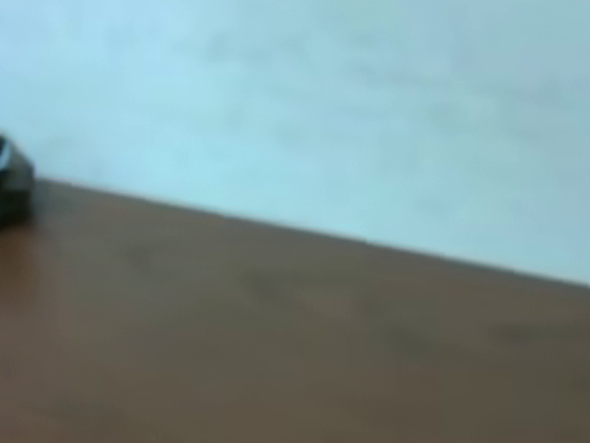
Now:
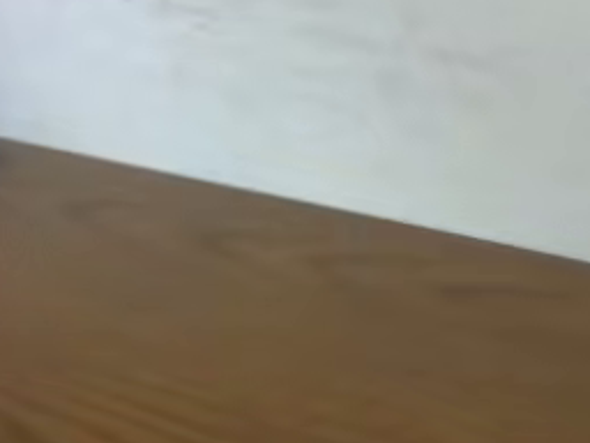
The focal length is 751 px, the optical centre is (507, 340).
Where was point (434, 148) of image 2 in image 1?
[489, 185]
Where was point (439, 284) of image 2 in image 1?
[495, 327]
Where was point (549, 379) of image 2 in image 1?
out of view
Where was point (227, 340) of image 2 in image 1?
[279, 393]
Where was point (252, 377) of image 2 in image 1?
[304, 433]
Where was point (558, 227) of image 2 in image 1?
out of view
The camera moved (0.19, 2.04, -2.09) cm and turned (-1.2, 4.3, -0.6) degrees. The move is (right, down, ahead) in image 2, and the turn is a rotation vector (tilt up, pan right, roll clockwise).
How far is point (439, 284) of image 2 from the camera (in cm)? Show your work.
In image 1: (495, 327)
Lens distortion: small
Corrected for the turn = (495, 327) rotated by (1.2, -4.3, 0.6) degrees = (439, 311)
Disparity in y = 311 - 284 = 27 px
Pixels from centre = 311 - 340 = -29 px
Depth = (focal length * move down - pixels from centre * move ahead) / disparity = (751 * 2.04 - (-29) * (-2.09)) / 27 = (1532.04 - 60.61) / 27 = 1471.43 / 27 = 54.5 cm
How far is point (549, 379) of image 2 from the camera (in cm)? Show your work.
In image 1: out of view, so can't triangulate
Depth by eye ~ 45.6 cm
